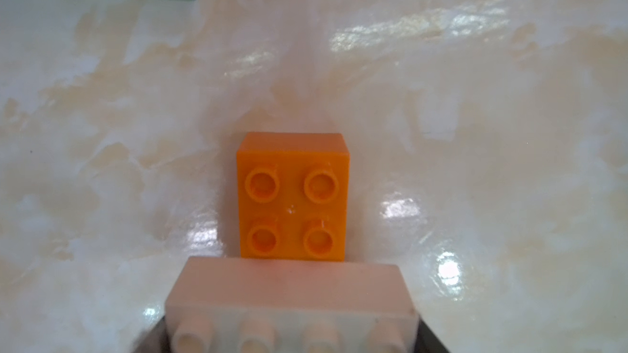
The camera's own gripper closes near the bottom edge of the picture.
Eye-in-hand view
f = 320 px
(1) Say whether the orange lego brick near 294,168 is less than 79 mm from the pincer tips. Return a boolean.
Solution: True
